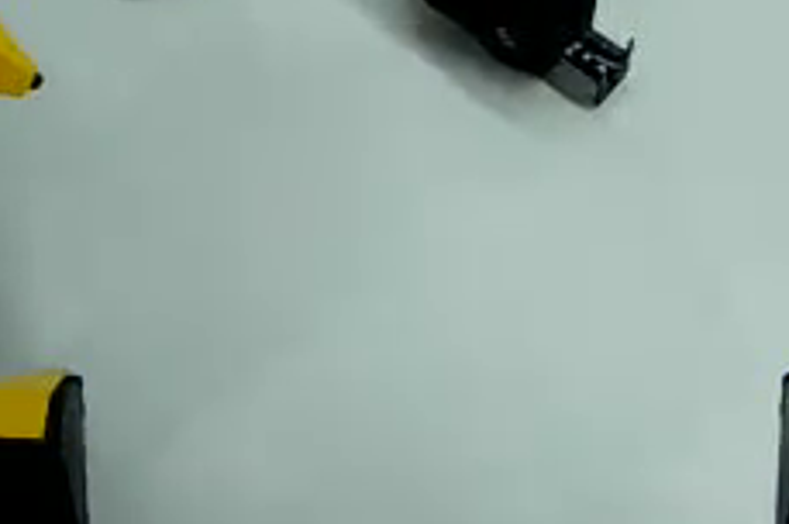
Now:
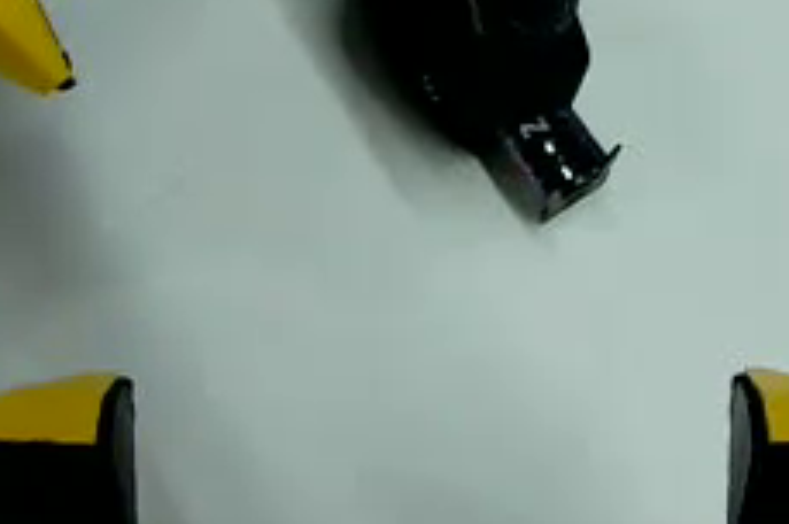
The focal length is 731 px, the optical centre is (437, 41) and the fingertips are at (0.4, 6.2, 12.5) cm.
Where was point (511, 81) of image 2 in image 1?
[556, 15]
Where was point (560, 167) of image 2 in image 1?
[598, 66]
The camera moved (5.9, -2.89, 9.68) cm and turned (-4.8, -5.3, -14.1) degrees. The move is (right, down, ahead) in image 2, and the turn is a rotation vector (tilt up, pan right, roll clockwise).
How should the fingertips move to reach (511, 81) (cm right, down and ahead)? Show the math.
Match in image 1: (556, 15)
Lens distortion: small
Corrected for the turn = (556, 15) rotated by (4.8, 5.3, 14.1) degrees = (637, -8)
Disparity in x = 637 - 511 = 126 px
Pixels from centre = 637 - 437 = 200 px
Depth = (focal length * move right - pixels from centre * move ahead) / disparity = (731 * 5.9 - 200 * 9.68) / 126 = (4312.9 - 1936) / 126 = 2376.9 / 126 = 18.9 cm
Right of the camera = (x - centre x) * depth / focal length = (511 - 437) * 18.9 / 731 = 1.9 cm
Down from the camera = (y - centre y) * depth / focal length = (81 - 41) * 18.9 / 731 = 1.0 cm
Offset = (right, down, depth) - fingertips = (1.9, 1.0, 18.9) - (0.4, 6.2, 12.5) = (1.5, -5.2, 6.4) cm
If I closed now, would that point be between the fingertips? no
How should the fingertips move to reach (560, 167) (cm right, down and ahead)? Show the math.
Match in image 1: (598, 66)
Lens distortion: small
Corrected for the turn = (598, 66) rotated by (4.8, 5.3, 14.1) degrees = (666, 53)
Disparity in y = 53 - 167 = -114 px
Pixels from centre = 53 - 41 = 12 px
Depth = (focal length * move down - pixels from centre * move ahead) / disparity = (731 * (-2.89) - 12 * 9.68) / (-114) = (-2112.59 - 116.16) / (-114) = -2228.75 / (-114) = 19.6 cm
Right of the camera: about 3.4 cm
Down from the camera: about 3.5 cm
Offset = (right, down, depth) - fingertips = (3.4, 3.5, 19.6) - (0.4, 6.2, 12.5) = (3.0, -2.7, 7.1) cm
If I closed now, would that point be between the fingertips? no
